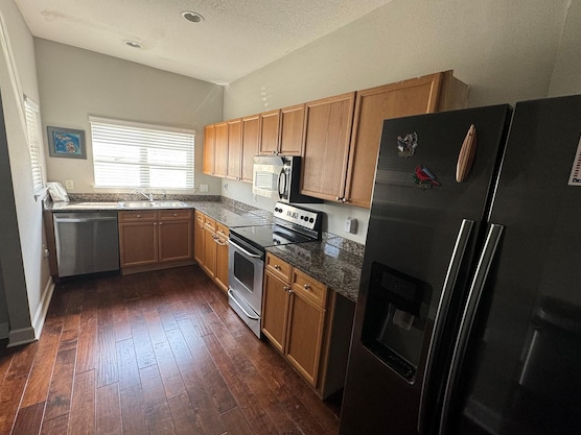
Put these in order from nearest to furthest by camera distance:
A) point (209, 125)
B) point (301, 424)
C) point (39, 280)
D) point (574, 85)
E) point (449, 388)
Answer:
1. point (449, 388)
2. point (574, 85)
3. point (301, 424)
4. point (39, 280)
5. point (209, 125)

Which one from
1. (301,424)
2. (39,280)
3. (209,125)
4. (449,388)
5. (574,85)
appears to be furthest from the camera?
(209,125)

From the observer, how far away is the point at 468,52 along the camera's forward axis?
5.21 ft

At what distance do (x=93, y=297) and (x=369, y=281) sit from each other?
3.17m

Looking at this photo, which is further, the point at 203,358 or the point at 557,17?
the point at 203,358

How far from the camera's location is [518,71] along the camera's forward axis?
4.60 ft

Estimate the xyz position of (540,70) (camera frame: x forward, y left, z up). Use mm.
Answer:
(1334, -1242, 728)

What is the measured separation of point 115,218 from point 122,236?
25cm

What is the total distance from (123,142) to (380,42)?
3.58 metres

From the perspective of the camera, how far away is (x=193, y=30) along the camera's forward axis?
104 inches

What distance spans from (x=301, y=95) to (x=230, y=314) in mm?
2407

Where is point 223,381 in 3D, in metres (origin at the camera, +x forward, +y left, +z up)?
(1.93, 0.48, -1.19)

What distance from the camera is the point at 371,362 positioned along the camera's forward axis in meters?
1.15

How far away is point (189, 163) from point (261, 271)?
2.88 metres

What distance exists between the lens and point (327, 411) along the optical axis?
5.73ft

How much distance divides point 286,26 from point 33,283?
3181 millimetres

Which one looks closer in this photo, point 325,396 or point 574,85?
point 574,85

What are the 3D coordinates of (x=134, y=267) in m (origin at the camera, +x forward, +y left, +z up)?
(3.65, 2.10, -0.68)

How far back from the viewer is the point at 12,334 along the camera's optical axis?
7.07 ft

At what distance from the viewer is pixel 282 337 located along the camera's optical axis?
82.6 inches

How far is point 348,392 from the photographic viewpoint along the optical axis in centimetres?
127

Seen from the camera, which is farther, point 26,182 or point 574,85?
point 26,182

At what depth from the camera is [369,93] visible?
69.7 inches
